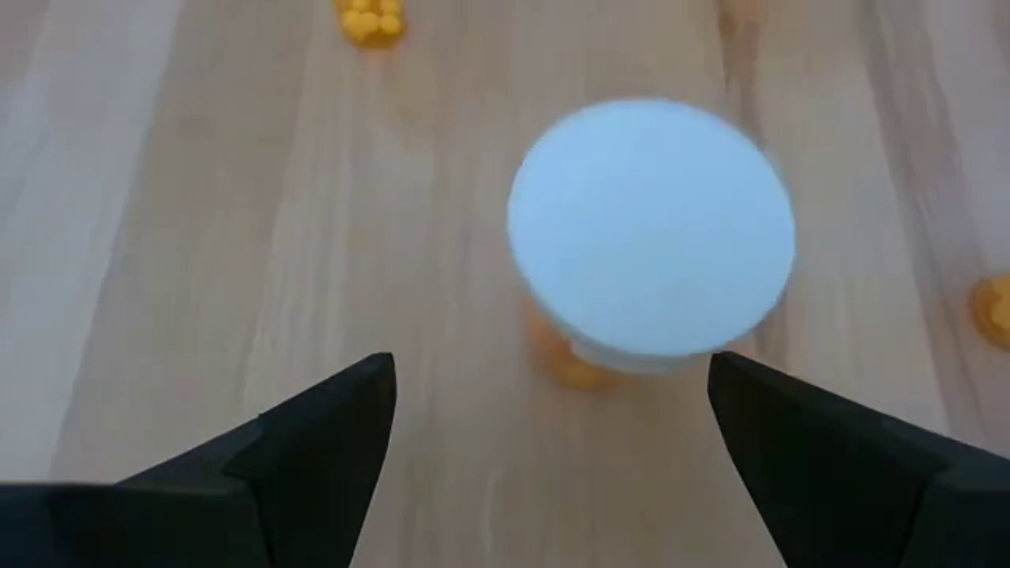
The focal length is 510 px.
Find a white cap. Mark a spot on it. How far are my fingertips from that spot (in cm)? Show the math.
Where the fingertips would meet: pixel (556, 378), depth: about 11.0 cm
White cap: pixel (654, 227), depth: about 7.9 cm
Forward = object depth - fingertip depth = 7.9 - 11.0 = -3.1 cm
Right of the fingertips: about 1.2 cm
Down from the fingertips: about -2.9 cm
Straight-line distance = sqrt(forward^2 + right^2 + down^2) = sqrt((-3.1)^2 + 1.2^2 + (-2.9)^2) = 4.4 cm
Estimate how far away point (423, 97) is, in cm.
16.6
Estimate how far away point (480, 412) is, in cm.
13.5
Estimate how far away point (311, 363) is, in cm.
13.9
